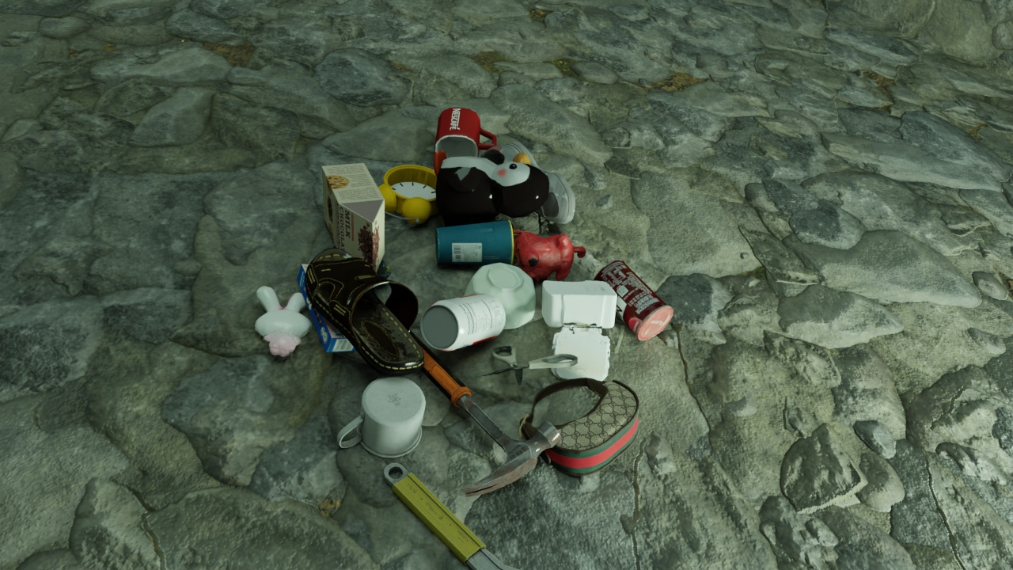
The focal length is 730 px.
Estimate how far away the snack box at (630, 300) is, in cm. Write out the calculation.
Endpoints: (605, 265), (662, 331)
Actual size ≈ 13.8 cm
Size in pixels = sqrt((662 - 605)^2 + (331 - 265)^2) = 87 px
Depth = focal length * actual size / size in pixels = 730 * 13.8 / 87 = 115.8 cm
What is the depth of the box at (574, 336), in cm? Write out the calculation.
Endpoints: (579, 281), (579, 378)
Actual size ≈ 14.6 cm
Size in pixels = 378 - 281 = 97 px
Depth = focal length * actual size / size in pixels = 730 * 14.6 / 97 = 109.9 cm
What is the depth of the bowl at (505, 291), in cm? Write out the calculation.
Endpoints: (478, 269), (533, 316)
Actual size ≈ 11.4 cm
Size in pixels = sqrt((533 - 478)^2 + (316 - 269)^2) = 72 px
Depth = focal length * actual size / size in pixels = 730 * 11.4 / 72 = 115.6 cm
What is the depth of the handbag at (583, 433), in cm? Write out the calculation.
Endpoints: (520, 426), (638, 426)
Actual size ≈ 16.1 cm
Size in pixels = 638 - 520 = 118 px
Depth = focal length * actual size / size in pixels = 730 * 16.1 / 118 = 99.6 cm
